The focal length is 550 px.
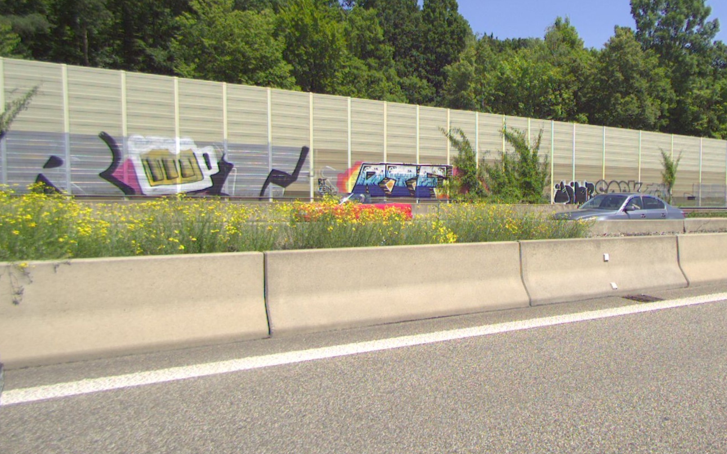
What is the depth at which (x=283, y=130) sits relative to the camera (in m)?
26.3

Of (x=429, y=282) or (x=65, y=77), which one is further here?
(x=65, y=77)

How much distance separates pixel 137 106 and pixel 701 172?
1624 inches

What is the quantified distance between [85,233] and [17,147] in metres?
19.8

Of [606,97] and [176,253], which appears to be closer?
[176,253]

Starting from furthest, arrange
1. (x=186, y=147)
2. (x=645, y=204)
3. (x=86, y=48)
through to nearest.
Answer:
(x=86, y=48), (x=186, y=147), (x=645, y=204)

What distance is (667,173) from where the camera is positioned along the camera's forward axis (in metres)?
40.2

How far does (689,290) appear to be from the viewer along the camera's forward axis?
8080 millimetres

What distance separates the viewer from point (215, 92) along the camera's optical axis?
24.8 m

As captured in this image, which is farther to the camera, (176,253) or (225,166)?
(225,166)

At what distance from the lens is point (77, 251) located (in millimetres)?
5574

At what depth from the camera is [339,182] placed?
2783 centimetres

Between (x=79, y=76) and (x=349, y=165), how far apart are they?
1211cm

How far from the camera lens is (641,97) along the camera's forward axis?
41280 mm

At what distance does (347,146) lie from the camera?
27.8m

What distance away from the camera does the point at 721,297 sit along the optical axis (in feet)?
25.2

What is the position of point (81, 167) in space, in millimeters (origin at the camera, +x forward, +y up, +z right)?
(22948, 2286, -11101)

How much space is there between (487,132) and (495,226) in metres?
24.2

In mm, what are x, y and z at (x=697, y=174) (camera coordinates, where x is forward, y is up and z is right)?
(42188, 4007, 26784)

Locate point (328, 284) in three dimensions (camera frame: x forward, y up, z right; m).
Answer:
(6.21, -0.61, -0.38)

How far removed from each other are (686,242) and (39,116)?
2248 cm

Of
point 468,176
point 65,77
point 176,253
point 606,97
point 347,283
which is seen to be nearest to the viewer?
point 176,253

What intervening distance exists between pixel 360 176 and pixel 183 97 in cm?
901
